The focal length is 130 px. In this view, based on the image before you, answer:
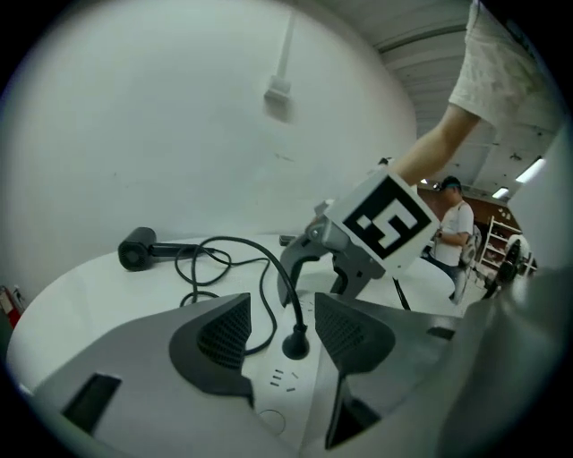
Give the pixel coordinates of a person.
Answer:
[451,234]

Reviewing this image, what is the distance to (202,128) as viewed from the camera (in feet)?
1.065

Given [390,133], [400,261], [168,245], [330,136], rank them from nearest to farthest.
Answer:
[400,261] < [168,245] < [330,136] < [390,133]

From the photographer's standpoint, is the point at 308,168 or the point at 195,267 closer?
the point at 195,267

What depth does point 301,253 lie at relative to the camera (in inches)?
6.30

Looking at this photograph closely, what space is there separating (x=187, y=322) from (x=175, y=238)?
0.462 meters

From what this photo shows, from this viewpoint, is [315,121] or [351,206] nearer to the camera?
[351,206]

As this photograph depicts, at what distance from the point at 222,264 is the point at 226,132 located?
40.3 cm

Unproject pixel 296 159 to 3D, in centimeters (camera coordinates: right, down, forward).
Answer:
(4.3, -28.1, 50.7)

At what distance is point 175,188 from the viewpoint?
34.2 cm

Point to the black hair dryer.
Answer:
(136, 248)

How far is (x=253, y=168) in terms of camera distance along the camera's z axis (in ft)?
1.448

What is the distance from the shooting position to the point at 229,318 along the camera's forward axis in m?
0.066

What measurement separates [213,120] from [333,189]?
1.913 ft

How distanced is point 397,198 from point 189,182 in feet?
1.598

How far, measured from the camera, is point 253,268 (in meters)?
0.295

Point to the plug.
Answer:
(295, 343)

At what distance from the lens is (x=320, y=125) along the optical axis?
0.511 metres

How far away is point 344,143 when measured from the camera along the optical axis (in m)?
0.599

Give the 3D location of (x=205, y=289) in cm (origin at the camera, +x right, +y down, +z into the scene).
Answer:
(-14.3, 10.7, 21.0)
